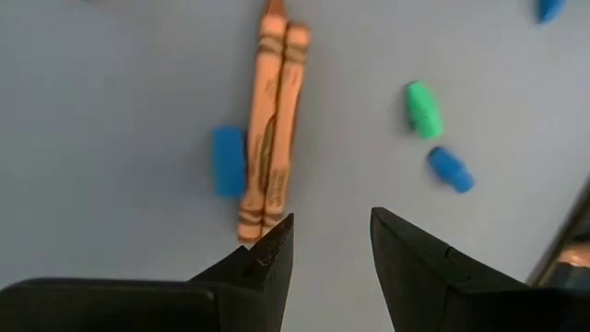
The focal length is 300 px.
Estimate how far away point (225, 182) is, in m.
0.109
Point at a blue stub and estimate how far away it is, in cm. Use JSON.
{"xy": [451, 170], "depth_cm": 14.6}
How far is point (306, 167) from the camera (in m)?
0.128
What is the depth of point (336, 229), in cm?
14.4
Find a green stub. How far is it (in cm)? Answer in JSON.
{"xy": [423, 109], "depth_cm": 13.1}
